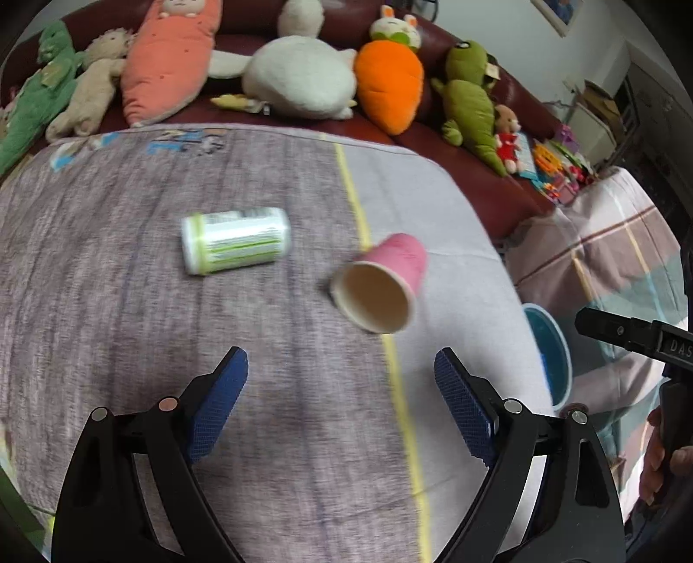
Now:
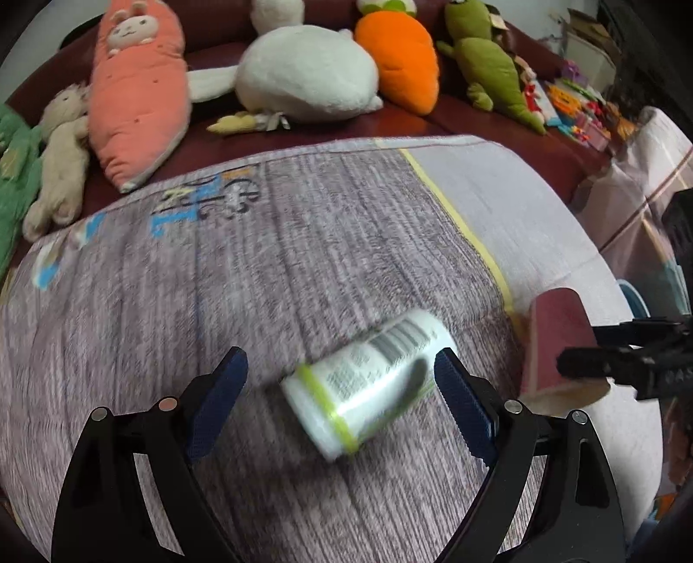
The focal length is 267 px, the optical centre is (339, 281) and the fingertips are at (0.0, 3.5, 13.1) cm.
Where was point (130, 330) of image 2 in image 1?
[113, 199]
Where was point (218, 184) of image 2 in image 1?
[200, 134]
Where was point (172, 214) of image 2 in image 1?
[165, 144]
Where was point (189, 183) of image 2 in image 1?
[183, 129]
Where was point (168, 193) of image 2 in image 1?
[167, 132]
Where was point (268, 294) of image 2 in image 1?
[203, 196]
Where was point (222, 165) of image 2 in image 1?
[207, 124]
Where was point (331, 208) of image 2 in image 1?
[264, 163]
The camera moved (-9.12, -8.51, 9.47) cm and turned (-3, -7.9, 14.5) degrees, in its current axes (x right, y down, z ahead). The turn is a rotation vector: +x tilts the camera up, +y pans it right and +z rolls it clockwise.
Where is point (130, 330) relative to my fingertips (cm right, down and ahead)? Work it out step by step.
In image 1: (113, 199)
Lens distortion: too large to triangulate
Estimated depth ≈ 16.8 cm
Right of the camera ≈ -17.3 cm
Down from the camera ≈ 4.1 cm
Offset = (right, down, depth) - fingertips = (-17.3, 4.1, 16.8) - (0.0, 3.5, 13.1) = (-17.3, 0.6, 3.7) cm
If I closed now, would that point be between the fingertips? no
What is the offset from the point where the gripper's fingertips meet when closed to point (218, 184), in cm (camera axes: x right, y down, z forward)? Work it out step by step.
In image 1: (200, 134)
Lens distortion: too large to triangulate
Estimated depth ≈ 24.9 cm
Right of the camera ≈ -12.8 cm
Down from the camera ≈ -10.3 cm
Offset = (right, down, depth) - fingertips = (-12.8, -10.3, 24.9) - (0.0, 3.5, 13.1) = (-12.8, -13.8, 11.8) cm
If I closed now, would that point be between the fingertips? no
